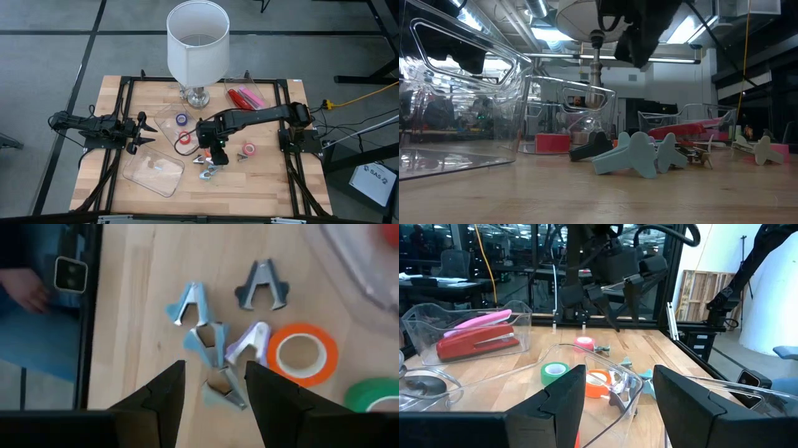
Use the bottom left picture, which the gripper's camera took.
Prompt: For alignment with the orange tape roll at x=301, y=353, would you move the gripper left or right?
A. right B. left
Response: A.

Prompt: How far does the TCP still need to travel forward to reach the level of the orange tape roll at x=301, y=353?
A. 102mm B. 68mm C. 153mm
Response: A.

